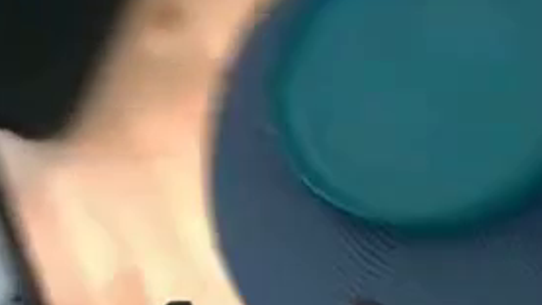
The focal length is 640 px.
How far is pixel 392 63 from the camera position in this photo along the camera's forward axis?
1.415ft

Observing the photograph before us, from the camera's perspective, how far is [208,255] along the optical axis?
465 mm

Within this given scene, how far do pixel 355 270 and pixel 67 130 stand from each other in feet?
0.994

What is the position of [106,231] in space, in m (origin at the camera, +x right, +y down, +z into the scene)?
(-0.138, 0.066, 0.516)

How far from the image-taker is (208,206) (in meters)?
0.475

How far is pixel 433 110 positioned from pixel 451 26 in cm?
5.5

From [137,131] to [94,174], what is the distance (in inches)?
2.16

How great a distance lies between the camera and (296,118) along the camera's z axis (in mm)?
442

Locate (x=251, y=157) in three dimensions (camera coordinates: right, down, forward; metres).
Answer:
(-0.016, 0.004, 0.469)

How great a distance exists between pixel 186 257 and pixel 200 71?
151 mm

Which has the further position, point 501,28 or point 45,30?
point 45,30

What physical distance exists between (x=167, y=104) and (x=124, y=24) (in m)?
0.101

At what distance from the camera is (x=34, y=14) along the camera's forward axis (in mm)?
488

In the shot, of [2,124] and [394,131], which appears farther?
[2,124]

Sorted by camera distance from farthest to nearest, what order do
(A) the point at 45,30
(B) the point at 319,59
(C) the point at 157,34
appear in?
1. (C) the point at 157,34
2. (A) the point at 45,30
3. (B) the point at 319,59

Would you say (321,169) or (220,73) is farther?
(220,73)

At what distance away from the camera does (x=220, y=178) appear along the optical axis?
47.6cm

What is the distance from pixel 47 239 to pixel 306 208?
0.248 m

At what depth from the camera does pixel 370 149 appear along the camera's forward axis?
0.418m

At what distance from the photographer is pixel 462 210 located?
14.81 inches

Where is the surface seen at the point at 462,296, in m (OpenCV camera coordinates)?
(0.111, 0.085, 0.378)

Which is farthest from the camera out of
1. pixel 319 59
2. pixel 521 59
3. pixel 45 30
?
pixel 45 30

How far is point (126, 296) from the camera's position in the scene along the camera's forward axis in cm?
48.8
